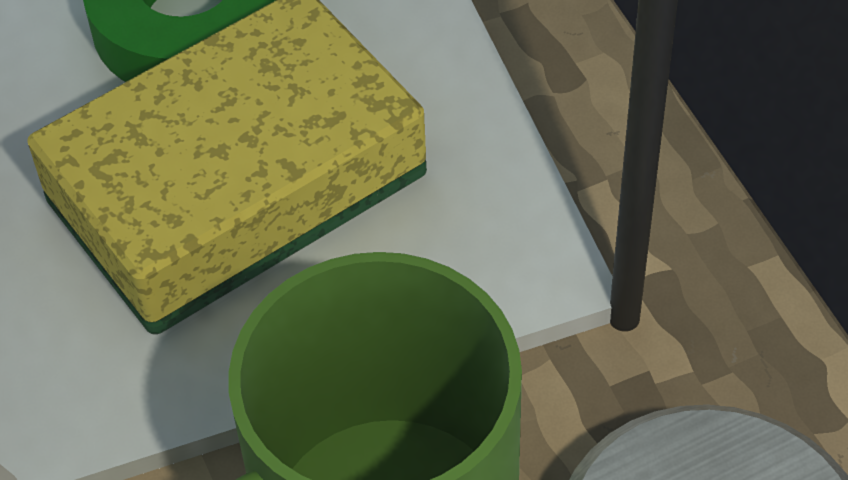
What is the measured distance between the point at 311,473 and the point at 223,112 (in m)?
0.115

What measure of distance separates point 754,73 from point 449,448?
2.072ft

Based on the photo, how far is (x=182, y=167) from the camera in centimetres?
55.9

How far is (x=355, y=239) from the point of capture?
1.907ft

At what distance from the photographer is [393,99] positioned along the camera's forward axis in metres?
0.572

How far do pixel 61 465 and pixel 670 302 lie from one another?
7.48 inches

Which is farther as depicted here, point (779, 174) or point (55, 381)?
point (779, 174)

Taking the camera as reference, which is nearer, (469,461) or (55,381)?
(469,461)

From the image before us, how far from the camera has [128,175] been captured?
55.7cm

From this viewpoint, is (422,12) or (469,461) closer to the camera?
(469,461)

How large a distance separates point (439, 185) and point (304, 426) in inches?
4.00

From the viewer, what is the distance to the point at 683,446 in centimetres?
50.5

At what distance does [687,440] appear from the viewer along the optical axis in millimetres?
506

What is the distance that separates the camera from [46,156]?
563mm

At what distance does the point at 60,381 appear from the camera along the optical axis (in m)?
0.554

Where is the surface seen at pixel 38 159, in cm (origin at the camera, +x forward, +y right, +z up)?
(56.7, -11.7, 2.4)

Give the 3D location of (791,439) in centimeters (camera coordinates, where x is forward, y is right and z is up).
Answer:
(50.5, 10.0, -5.4)
